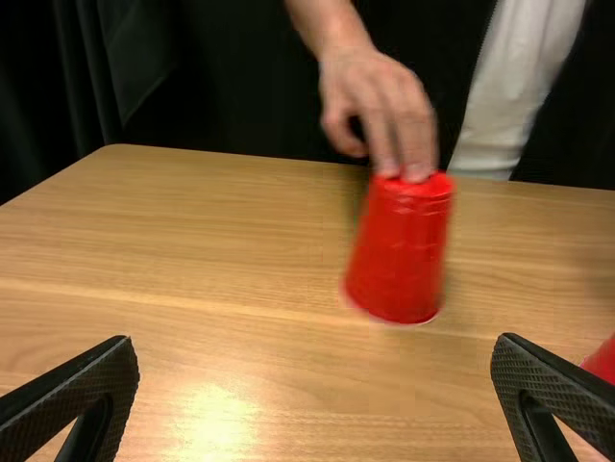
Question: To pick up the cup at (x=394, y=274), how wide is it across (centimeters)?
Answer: 6.9

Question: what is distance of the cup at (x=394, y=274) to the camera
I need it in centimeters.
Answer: 29.6

